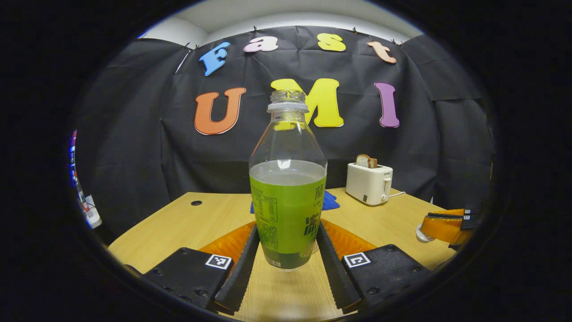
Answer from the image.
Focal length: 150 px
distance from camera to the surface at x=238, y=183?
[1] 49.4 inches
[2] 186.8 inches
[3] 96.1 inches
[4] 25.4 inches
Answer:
[4]
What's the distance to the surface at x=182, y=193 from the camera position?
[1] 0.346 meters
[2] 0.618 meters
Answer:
[2]
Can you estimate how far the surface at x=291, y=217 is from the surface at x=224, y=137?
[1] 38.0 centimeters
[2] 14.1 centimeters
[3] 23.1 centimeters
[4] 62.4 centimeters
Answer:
[4]
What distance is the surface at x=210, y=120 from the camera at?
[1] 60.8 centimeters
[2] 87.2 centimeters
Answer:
[1]
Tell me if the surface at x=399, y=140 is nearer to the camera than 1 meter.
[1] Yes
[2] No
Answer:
[1]
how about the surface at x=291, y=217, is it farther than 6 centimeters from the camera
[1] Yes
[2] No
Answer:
[1]
